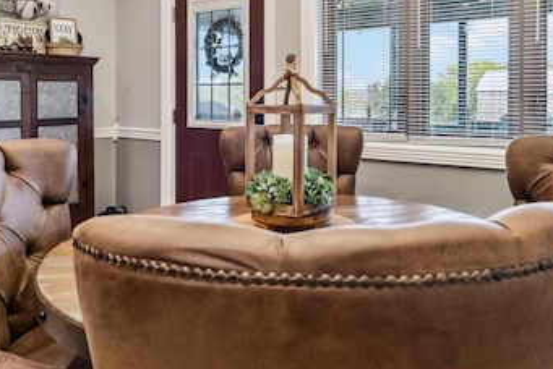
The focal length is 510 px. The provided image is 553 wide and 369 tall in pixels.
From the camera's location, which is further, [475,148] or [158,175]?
[158,175]

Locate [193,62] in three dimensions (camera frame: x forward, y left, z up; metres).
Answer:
(3.99, 0.64, 0.97)

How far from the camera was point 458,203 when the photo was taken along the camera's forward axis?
2.70 metres

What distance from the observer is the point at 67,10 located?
410 cm

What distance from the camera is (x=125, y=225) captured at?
25.3 inches

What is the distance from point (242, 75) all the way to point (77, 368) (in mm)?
2615

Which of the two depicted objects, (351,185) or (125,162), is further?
(125,162)

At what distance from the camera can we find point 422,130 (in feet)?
9.30

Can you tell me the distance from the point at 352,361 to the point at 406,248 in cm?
13

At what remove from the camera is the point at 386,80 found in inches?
116

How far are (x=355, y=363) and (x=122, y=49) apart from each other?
4.34 m

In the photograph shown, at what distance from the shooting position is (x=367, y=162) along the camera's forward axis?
10.00 ft

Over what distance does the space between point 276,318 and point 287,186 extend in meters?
0.94

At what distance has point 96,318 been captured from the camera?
66 cm

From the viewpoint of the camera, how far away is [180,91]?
4085mm

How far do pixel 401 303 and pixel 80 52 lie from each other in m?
3.99

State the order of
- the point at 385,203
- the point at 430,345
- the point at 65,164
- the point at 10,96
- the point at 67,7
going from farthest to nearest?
the point at 67,7 → the point at 10,96 → the point at 385,203 → the point at 65,164 → the point at 430,345

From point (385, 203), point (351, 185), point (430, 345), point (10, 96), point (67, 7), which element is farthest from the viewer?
point (67, 7)

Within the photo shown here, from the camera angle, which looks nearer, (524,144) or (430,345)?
(430,345)

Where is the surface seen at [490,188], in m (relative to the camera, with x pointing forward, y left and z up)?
(2.58, -1.11, -0.02)

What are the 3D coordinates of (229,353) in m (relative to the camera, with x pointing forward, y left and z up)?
(0.58, 0.05, -0.18)

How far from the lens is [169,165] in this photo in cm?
417

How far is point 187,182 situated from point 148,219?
3479 millimetres
